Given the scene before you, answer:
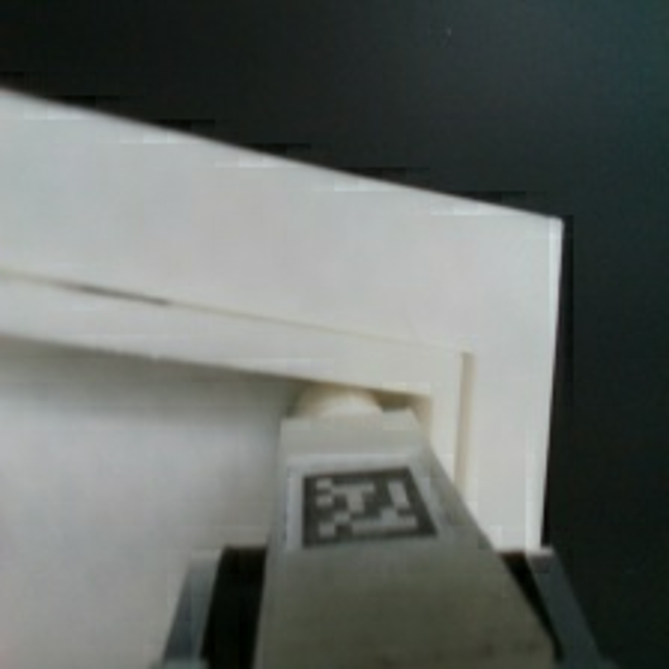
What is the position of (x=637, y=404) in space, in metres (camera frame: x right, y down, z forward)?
(0.093, 0.013, 0.148)

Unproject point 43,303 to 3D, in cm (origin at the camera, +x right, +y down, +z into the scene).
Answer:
(-6.2, -0.3, 10.0)

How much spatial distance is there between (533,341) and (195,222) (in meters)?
0.079

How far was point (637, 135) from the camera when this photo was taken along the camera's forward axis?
142mm

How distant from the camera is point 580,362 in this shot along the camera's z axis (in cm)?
14.5

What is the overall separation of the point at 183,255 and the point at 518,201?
0.095 m

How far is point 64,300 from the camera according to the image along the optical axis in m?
0.100

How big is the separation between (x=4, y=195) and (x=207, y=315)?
4.3 centimetres

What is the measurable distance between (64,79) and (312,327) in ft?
0.253

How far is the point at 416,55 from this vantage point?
0.439 feet

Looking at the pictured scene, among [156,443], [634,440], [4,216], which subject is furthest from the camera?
[634,440]

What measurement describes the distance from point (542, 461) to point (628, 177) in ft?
0.215

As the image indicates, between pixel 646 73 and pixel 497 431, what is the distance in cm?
8.4

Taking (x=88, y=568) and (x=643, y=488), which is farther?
(x=643, y=488)

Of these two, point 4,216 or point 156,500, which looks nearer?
point 4,216

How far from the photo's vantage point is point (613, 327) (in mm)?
146

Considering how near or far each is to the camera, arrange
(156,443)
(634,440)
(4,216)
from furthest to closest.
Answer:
(634,440), (156,443), (4,216)

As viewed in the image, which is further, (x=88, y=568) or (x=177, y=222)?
(x=88, y=568)

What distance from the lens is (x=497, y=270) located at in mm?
110

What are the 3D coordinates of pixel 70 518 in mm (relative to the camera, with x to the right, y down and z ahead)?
(-73, 29, 128)

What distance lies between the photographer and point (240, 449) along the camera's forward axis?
13.1 centimetres

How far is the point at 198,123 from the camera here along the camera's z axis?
0.128 metres

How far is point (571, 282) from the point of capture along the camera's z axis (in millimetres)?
143
